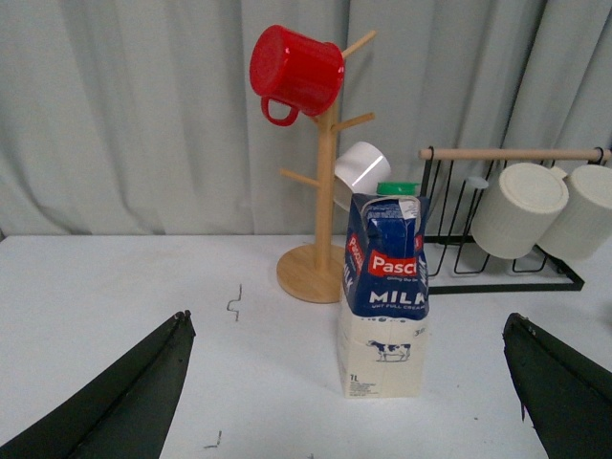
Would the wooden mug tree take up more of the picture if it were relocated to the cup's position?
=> yes
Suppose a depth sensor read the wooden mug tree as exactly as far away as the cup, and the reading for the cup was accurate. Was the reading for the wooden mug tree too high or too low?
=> too low
